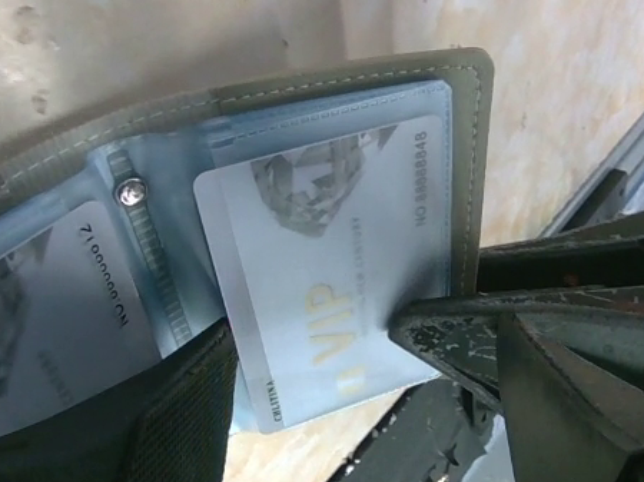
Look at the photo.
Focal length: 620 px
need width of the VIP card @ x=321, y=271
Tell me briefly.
Maybe 5.5 centimetres.
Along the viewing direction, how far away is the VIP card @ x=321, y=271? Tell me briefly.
Close to 14.4 centimetres.
